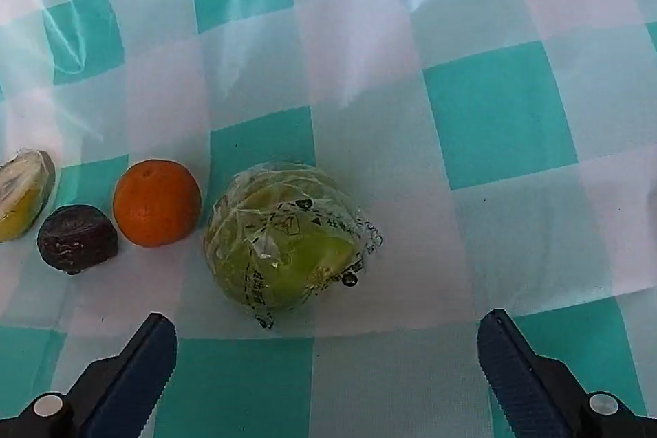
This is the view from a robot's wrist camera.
Which side of the image has the dark wrinkled fruit near (78,240) in it, left or right?
=> left
Would pushing the wrapped green fruit near (286,245) to the right, as seen from the camera, move it toward the dark wrinkled fruit near (78,240)?
=> no
If the wrist camera were aimed at the wrapped green fruit near (286,245), which way should it pan to aim at the wrapped yellow cut fruit near (12,197), left or right?
=> left
If you pull the wrapped yellow cut fruit near (12,197) toward the centre of the photo, on which side of it are you, right or left?
=> right
